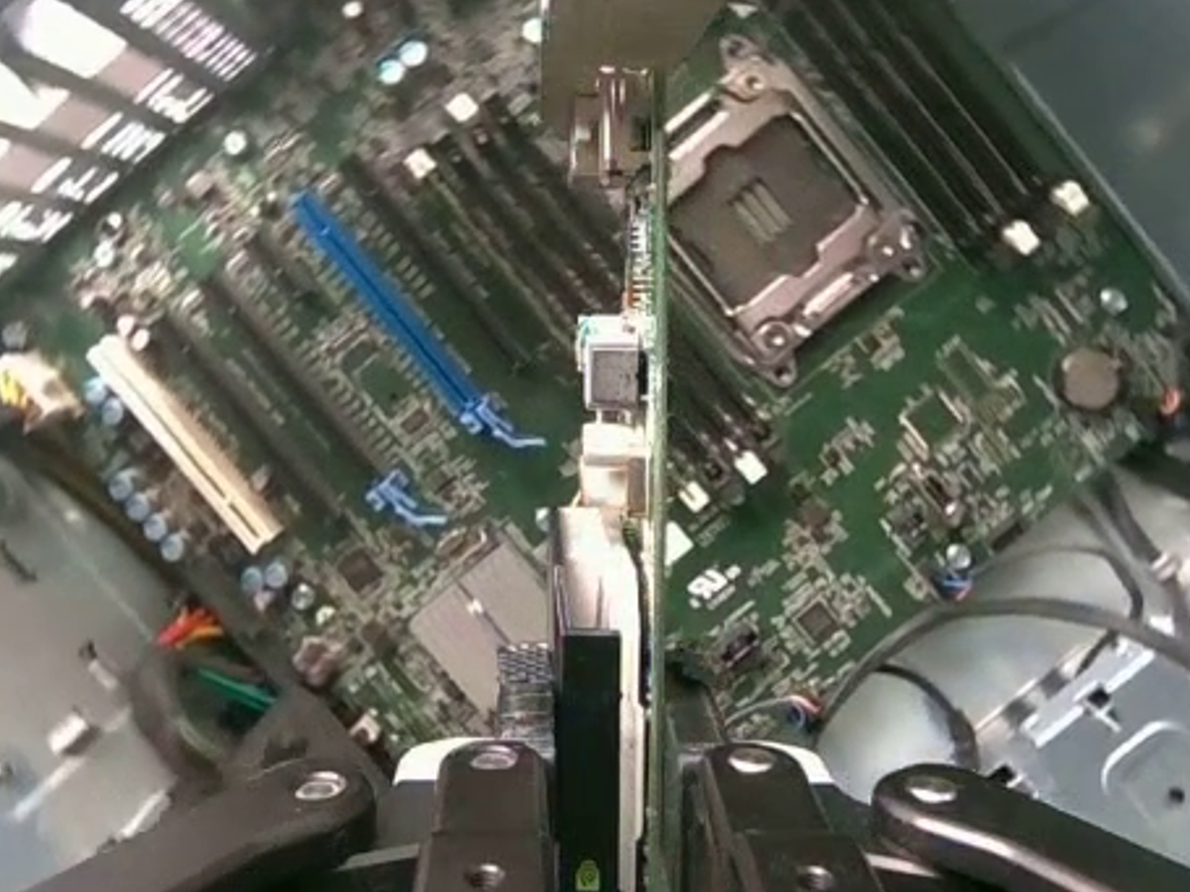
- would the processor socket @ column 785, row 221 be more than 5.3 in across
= No
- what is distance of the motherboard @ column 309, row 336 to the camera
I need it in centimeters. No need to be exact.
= 35
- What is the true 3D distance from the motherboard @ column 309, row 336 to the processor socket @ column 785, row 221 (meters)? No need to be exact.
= 0.16
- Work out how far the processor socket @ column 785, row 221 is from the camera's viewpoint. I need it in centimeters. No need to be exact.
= 34
